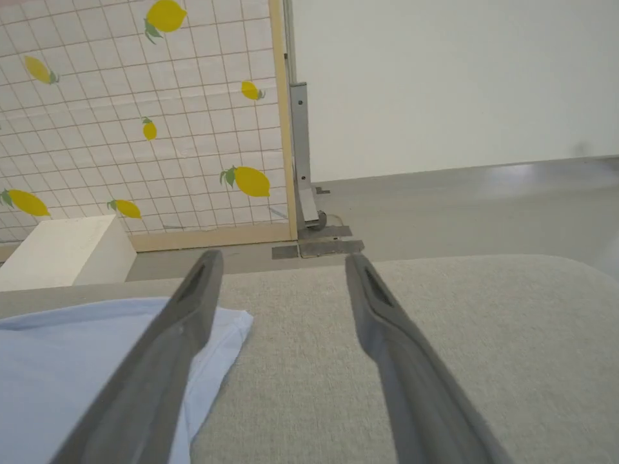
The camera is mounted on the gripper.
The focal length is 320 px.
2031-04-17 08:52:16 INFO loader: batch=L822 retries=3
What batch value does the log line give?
L822
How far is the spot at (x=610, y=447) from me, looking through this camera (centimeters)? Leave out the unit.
19.8
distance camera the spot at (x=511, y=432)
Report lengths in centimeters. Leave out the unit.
20.4
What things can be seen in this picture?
A lemon-patterned panel, a white box-like block, a light blue cloth, a grey-beige surface, a metal stand on a grey floor, a pale wall and two dark gripper fingers.
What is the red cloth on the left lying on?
The cloth on the left is light blue, not red, and it lies on a grey-beige surface.
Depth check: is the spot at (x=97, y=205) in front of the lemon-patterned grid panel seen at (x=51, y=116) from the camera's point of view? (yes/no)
no
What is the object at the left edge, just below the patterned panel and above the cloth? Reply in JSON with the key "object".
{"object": "white box-like block"}
